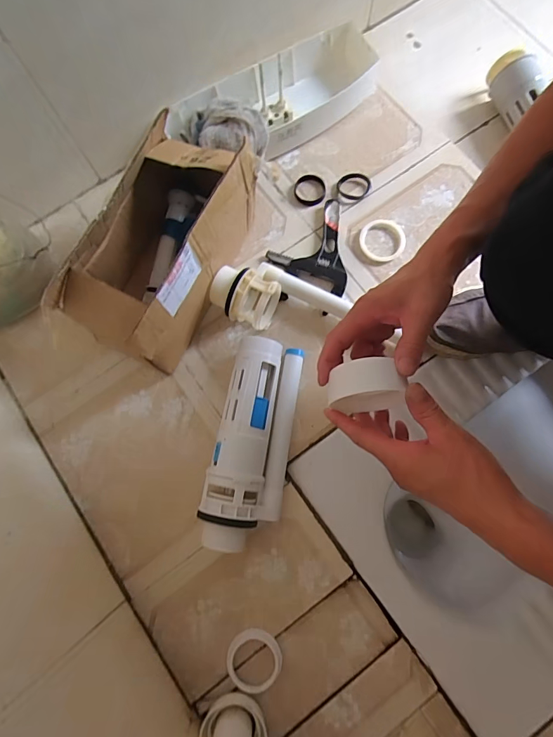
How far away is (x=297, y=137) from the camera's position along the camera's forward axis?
65.4 cm

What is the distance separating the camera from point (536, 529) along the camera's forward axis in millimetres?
275

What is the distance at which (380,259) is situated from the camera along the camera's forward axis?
62.4cm

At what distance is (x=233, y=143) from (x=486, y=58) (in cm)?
57.1

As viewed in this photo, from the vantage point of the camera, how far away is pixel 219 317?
1.960ft

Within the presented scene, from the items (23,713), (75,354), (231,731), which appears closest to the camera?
(23,713)

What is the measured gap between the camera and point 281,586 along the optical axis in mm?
521

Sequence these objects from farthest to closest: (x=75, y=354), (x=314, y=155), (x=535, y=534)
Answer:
(x=314, y=155), (x=75, y=354), (x=535, y=534)

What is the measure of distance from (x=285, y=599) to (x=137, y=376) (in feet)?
1.258

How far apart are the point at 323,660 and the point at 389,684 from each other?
0.089 m

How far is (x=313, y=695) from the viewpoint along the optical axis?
0.494 meters

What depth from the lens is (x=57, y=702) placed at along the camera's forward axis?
340 millimetres

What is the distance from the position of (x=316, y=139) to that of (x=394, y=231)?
21.9 cm

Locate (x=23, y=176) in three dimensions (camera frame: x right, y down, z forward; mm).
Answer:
(-366, -278, 553)

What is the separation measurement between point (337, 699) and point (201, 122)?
34.06 inches

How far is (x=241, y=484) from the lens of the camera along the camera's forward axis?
19.00 inches

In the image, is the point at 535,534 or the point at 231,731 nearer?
the point at 535,534

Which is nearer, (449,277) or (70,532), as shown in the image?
(449,277)

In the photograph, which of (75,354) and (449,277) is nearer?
(449,277)

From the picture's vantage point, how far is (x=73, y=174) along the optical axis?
0.615m

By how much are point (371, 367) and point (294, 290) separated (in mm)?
279

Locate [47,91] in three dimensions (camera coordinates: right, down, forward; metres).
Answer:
(-0.302, -0.366, 0.503)

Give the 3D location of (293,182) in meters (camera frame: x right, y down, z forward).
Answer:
(0.029, -0.326, 0.670)
